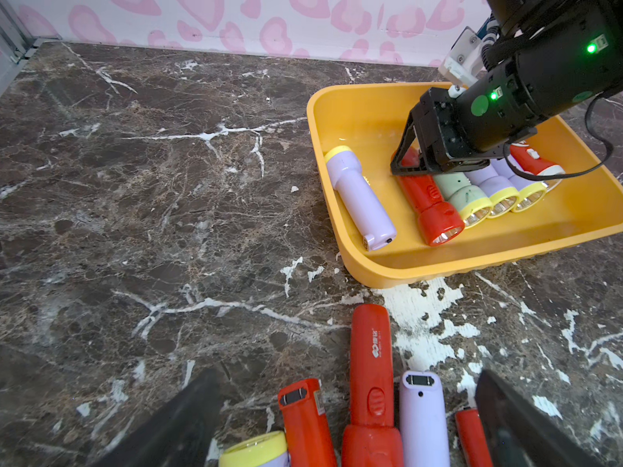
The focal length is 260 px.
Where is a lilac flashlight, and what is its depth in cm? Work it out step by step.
Position in the image: (364, 207)
Opposite edges: (334, 148), (384, 246)
Apparent size = √((384 − 334)² + (246 − 148)²) = 110 px
Actual size ≈ 12.2 cm
Depth = focal length × actual size / apparent size = 260 × 12.2 / 110 = 28.8 cm
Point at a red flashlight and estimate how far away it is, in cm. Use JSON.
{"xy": [439, 221], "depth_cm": 29.0}
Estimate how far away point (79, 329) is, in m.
0.23
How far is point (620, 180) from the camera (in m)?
0.44
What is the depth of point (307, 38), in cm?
49.4
